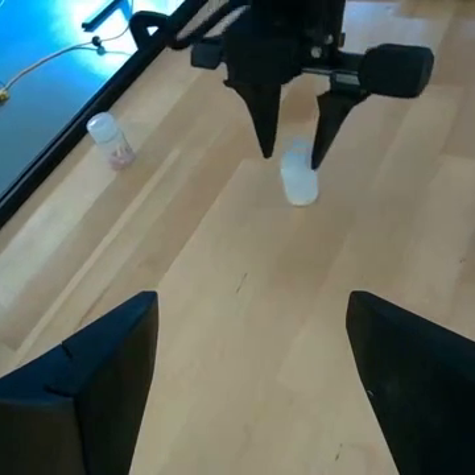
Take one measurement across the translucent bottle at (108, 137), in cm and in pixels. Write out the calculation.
Physical size ≈ 6.9 cm
Endpoints: (95, 115), (125, 166)
Apparent size = sqrt((125 - 95)^2 + (166 - 115)^2) = 59 px
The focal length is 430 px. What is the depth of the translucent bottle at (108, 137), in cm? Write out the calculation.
Distance from the camera = focal length * physical size / apparent size = 430 * 6.9 / 59 = 50.3 cm
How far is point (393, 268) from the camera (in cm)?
35.8
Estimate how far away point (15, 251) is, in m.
0.494
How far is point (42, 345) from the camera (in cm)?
40.7
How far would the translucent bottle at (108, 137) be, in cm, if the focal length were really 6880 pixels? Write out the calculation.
Distance from the camera = focal length * physical size / apparent size = 6880 * 6.9 / 59 = 804.6 cm
